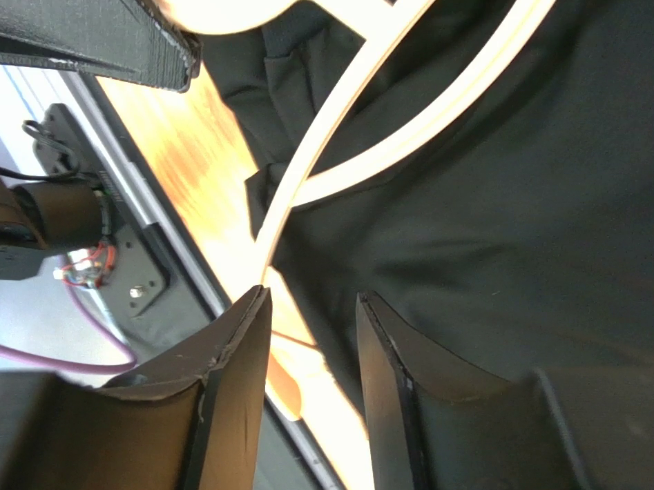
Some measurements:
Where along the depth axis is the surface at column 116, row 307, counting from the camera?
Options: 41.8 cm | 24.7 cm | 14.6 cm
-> 41.8 cm
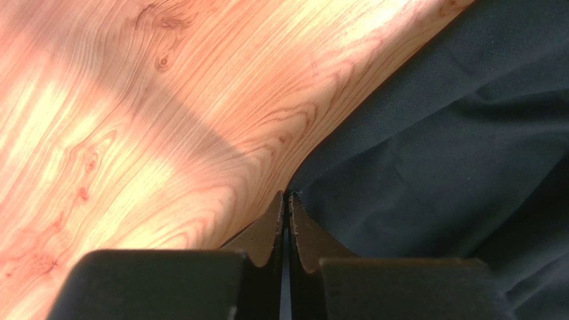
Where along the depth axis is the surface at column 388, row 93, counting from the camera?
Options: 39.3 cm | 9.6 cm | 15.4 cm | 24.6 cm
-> 15.4 cm
